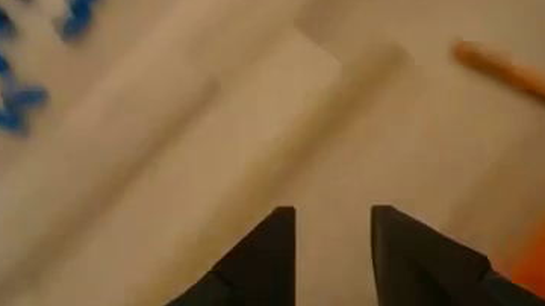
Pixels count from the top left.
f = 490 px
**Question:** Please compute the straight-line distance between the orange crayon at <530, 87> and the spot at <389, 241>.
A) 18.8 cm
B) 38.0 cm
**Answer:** A

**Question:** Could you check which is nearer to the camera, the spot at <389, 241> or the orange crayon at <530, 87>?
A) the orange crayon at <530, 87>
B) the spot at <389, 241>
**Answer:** B

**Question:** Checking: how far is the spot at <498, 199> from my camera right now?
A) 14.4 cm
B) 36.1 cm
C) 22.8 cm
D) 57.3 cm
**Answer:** C

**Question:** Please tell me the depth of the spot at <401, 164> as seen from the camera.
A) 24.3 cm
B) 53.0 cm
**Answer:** A

